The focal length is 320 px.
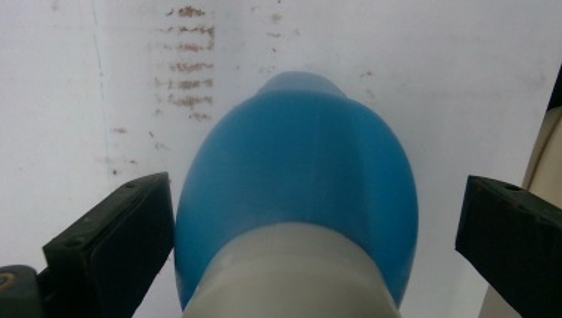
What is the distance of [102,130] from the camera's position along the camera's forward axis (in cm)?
23.0

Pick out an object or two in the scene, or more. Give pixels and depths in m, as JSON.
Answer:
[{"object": "blue bottle", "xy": [299, 188], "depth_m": 0.053}]

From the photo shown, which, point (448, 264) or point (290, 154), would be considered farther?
point (448, 264)

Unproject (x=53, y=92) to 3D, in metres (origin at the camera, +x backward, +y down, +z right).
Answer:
(-0.224, -0.046, -0.158)

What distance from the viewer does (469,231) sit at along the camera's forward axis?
8.9 centimetres

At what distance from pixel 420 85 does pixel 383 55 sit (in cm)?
3.2

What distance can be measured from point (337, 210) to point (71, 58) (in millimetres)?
237

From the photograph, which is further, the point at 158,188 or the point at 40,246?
the point at 40,246

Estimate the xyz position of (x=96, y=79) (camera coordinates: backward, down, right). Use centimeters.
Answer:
(-22.1, -5.5, -12.6)

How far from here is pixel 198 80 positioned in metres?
0.22

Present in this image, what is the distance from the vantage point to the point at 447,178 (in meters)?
0.23

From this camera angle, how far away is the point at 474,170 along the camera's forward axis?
228mm

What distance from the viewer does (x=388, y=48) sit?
0.21 m

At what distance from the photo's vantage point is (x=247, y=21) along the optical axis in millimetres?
210

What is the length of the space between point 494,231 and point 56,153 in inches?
10.58

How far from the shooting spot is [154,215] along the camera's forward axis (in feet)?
0.28

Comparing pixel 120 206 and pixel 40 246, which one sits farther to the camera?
pixel 40 246

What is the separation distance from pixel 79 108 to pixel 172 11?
9.5 centimetres
